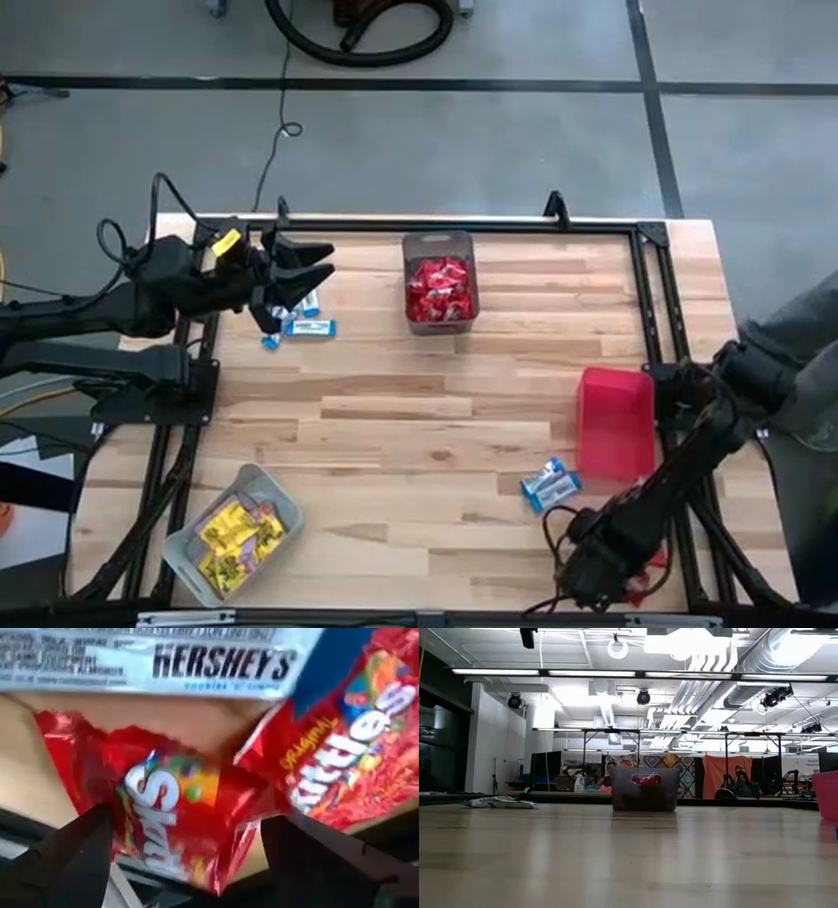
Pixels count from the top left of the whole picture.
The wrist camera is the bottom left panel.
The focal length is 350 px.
To line the gripper up with the red packet at pixel (174, 816), it needs to move 0.6 centimeters left.
For the jaws to point directly at the blue-and-white packet at pixel (152, 639), the camera frame direction is up.
Compared with the fingertips, the blue-and-white packet at pixel (152, 639) sits off to the side by 1.2 centimeters left.
